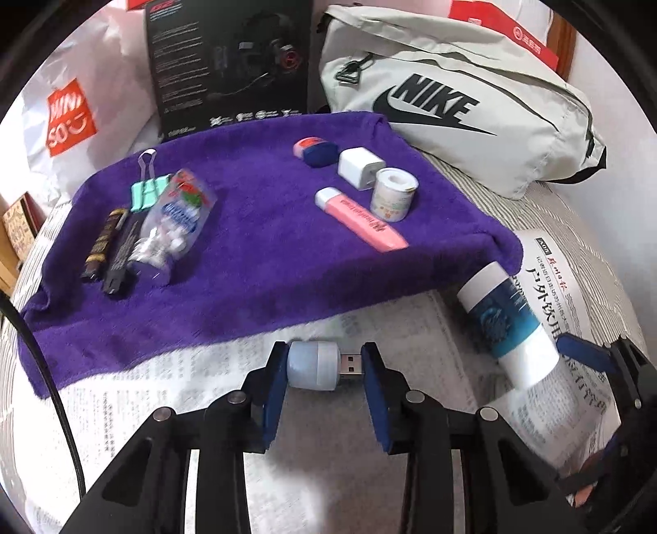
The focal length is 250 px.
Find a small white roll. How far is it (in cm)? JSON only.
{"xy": [395, 186], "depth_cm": 15.9}
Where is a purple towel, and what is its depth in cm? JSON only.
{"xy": [270, 262], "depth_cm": 15.3}
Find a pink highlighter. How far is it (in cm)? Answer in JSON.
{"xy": [373, 230], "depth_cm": 15.9}
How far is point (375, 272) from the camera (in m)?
0.118
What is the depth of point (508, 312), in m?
0.112
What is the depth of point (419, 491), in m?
0.041
